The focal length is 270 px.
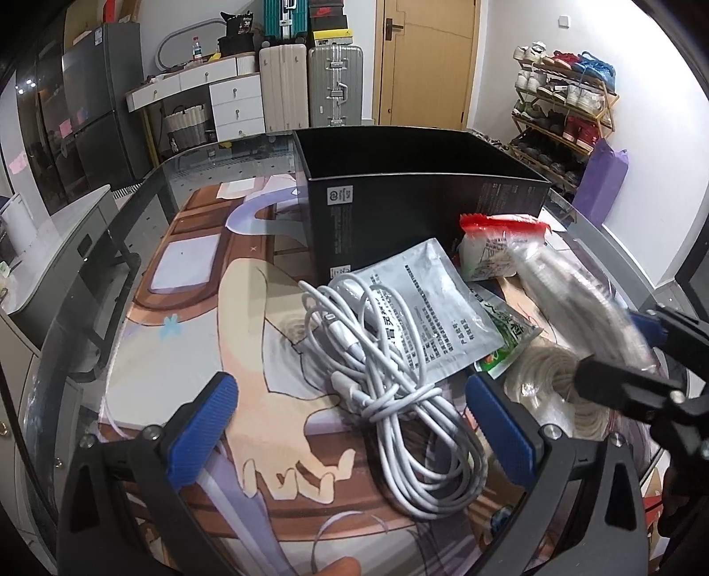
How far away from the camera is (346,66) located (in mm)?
1254

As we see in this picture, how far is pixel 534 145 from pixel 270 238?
1850 millimetres

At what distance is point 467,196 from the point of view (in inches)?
5.63

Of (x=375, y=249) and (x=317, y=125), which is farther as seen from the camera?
(x=317, y=125)

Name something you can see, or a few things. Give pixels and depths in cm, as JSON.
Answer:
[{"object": "desk mat", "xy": [200, 355], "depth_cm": 13.6}]

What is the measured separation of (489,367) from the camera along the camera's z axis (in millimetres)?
116

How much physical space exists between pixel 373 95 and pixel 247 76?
1.09 meters

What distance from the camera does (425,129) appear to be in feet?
0.69

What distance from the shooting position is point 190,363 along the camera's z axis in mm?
132

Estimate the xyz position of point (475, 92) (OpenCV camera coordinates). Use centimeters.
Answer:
(113.9, -189.0, 182.7)

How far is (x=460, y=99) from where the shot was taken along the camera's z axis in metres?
1.91

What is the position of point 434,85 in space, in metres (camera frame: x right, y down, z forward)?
(0.722, -1.849, 1.803)

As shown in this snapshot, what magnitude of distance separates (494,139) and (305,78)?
1.63 metres

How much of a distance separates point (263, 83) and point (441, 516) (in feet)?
6.40

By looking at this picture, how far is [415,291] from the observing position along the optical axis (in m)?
0.14

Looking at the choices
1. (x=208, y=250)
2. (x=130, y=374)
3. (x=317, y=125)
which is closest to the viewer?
(x=130, y=374)

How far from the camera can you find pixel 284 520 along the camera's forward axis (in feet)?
0.27
